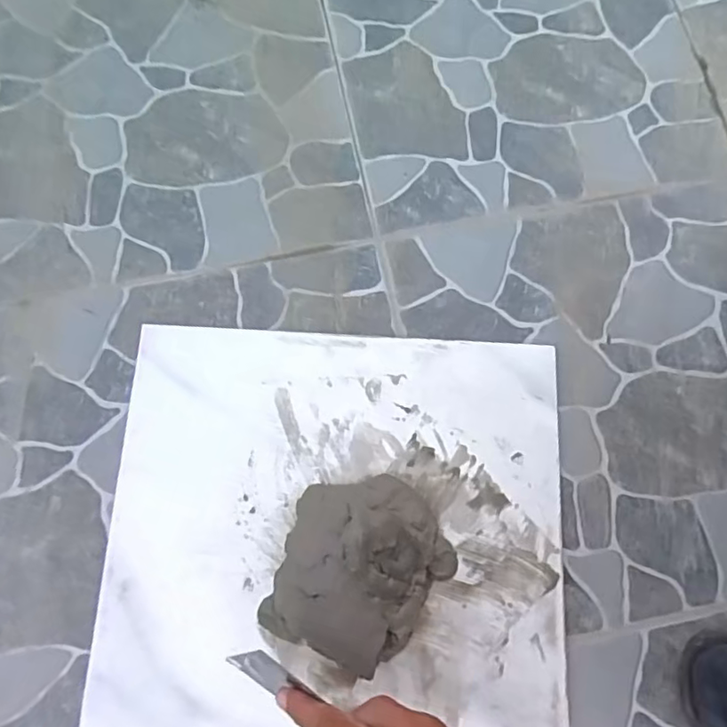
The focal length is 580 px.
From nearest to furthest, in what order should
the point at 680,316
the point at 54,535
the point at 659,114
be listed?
the point at 54,535 → the point at 680,316 → the point at 659,114

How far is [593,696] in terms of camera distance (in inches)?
19.02

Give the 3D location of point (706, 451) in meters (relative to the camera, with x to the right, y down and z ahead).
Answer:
(0.319, 0.081, 0.536)

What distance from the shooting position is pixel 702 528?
518mm

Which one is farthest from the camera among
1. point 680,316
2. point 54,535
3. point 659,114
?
point 659,114

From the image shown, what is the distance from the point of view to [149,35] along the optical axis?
60.9 cm

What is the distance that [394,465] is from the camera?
20.37 inches

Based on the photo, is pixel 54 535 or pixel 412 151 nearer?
pixel 54 535

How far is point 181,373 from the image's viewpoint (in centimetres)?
52.9

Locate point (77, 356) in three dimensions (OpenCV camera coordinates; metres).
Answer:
(-0.268, -0.006, 0.541)

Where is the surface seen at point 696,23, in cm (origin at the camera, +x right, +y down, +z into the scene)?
(37.9, -38.8, 65.7)

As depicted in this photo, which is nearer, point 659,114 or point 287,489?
point 287,489

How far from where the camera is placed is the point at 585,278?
57.3 cm

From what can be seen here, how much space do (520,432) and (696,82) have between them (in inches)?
17.59

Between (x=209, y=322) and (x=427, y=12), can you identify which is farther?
(x=427, y=12)

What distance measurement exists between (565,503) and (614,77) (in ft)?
1.508

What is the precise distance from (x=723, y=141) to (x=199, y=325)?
58.2 cm

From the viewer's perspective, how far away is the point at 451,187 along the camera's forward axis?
0.594 metres

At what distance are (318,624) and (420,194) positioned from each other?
1.355 feet

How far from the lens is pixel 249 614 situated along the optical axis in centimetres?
48.5

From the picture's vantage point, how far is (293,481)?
51.2cm

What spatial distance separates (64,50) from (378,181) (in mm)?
357

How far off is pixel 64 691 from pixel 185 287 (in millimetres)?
361
